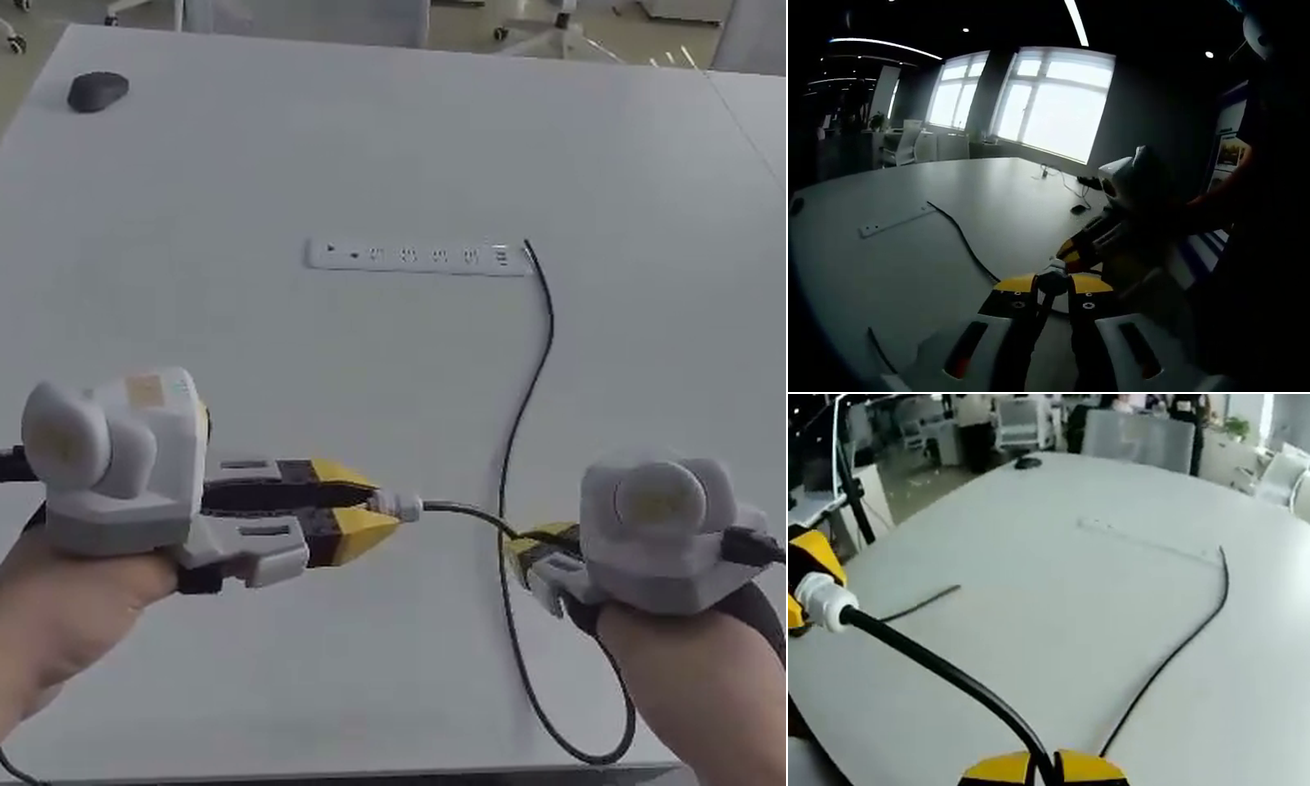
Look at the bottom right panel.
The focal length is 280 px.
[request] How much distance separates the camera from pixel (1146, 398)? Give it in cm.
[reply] 268.2 cm
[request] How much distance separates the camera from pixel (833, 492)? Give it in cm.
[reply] 45.5 cm
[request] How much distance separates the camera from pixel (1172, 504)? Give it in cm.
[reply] 67.1 cm
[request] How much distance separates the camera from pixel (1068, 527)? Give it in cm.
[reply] 56.4 cm
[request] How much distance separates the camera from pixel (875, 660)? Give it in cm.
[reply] 32.2 cm
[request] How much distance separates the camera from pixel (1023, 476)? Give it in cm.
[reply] 85.8 cm
